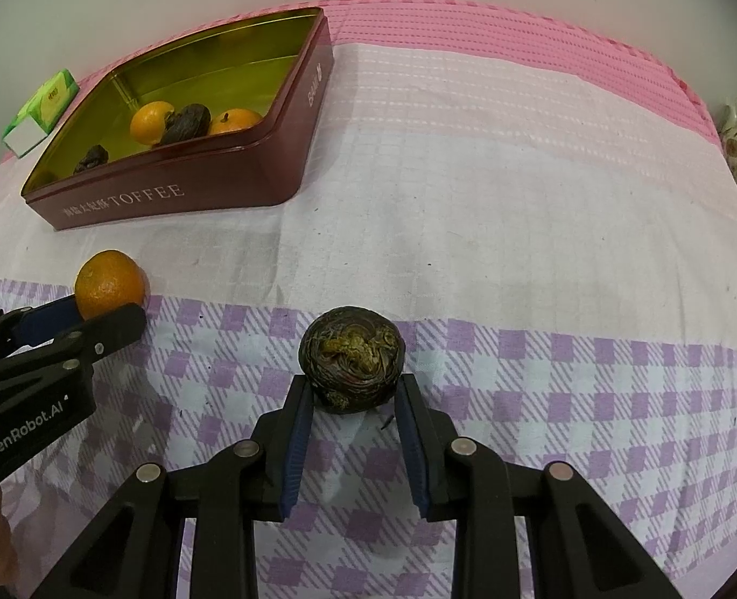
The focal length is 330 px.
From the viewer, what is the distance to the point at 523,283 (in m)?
0.14

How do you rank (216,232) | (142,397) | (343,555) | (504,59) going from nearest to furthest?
(343,555), (142,397), (216,232), (504,59)

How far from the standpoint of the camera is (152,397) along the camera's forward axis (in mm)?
130

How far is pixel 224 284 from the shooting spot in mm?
150

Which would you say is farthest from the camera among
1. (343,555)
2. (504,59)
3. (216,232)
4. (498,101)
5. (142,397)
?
(504,59)

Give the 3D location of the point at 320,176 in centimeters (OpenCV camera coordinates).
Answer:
(-2.6, -6.7, 17.1)

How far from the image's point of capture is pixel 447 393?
0.414ft

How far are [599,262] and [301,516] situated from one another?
18.4 centimetres

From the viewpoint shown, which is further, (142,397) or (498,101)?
(498,101)

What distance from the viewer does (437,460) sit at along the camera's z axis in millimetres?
75

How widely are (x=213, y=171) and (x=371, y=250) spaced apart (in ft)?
0.28

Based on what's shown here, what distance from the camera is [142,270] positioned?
15.7cm

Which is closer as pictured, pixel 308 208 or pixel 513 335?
pixel 513 335

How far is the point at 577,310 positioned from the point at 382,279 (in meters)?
0.10

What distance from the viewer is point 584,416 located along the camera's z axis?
118mm

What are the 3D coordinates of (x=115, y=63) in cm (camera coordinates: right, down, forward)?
(-40.5, -38.9, 31.5)

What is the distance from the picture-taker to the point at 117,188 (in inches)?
5.65

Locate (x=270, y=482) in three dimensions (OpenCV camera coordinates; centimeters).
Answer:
(-2.3, 4.4, 6.8)

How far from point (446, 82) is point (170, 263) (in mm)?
222

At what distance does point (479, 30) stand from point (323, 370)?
1.154 ft

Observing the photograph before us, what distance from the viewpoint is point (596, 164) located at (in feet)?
0.56

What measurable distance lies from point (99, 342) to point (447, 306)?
0.15 m

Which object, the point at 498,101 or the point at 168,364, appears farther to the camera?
the point at 498,101
